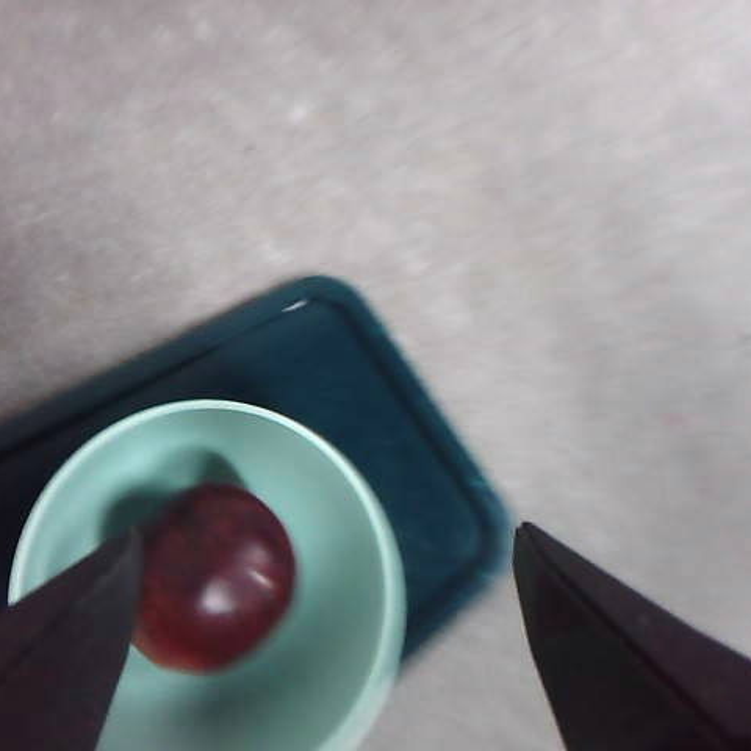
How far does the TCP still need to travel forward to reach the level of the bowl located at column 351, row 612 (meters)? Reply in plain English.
For the fingertips to be even with the bowl located at column 351, row 612, the arm must advance 0.103 m.
